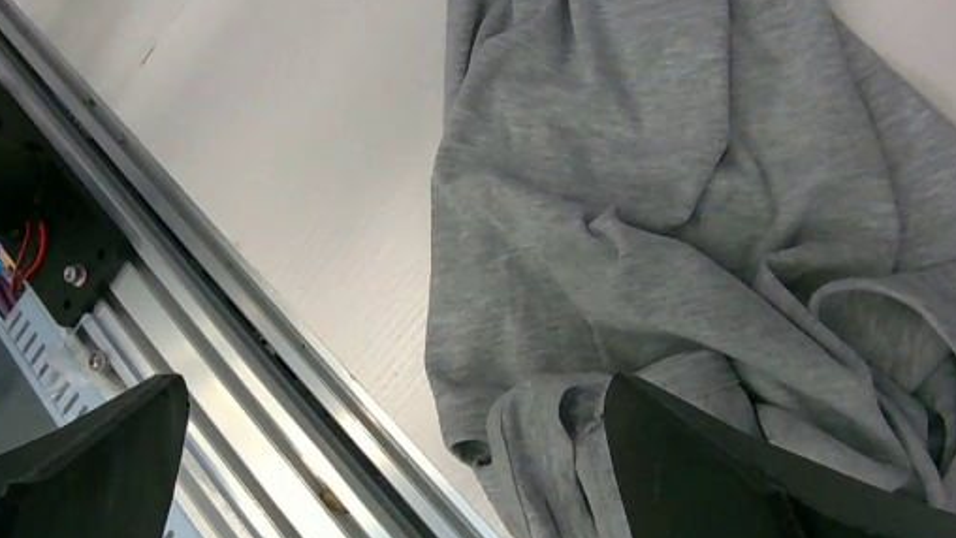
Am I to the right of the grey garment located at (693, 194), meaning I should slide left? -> No
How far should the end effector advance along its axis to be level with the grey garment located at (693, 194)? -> 0.133 metres
